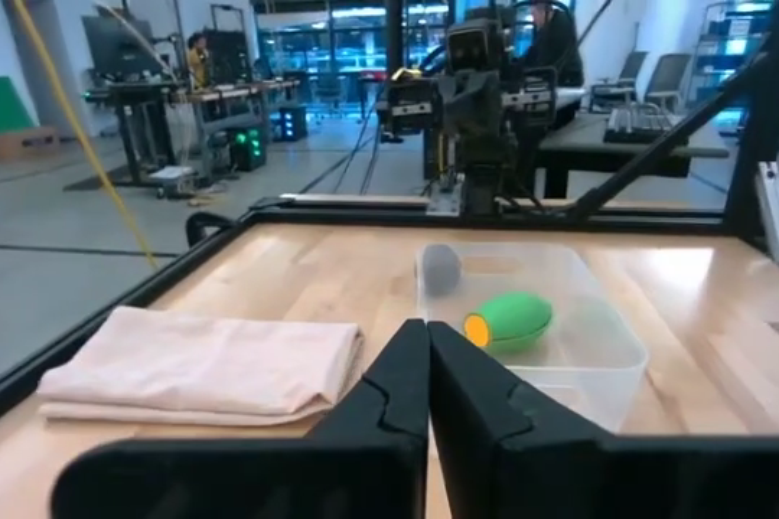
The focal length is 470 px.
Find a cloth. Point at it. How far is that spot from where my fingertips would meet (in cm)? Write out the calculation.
Where the fingertips would meet: at (430, 345), depth ~ 11.0 cm
Cloth: at (168, 368), depth ~ 37.2 cm
Forward = object depth - fingertip depth = 37.2 - 11.0 = 26.2 cm
Right of the fingertips ~ -18.6 cm
Down from the fingertips ~ 6.4 cm
Straight-line distance = sqrt(forward**2 + right**2 + down**2) = sqrt(26.2**2 + (-18.6)**2 + 6.4**2) = 32.8 cm
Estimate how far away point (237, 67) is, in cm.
436.8
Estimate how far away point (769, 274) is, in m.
0.533
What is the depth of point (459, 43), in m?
0.504
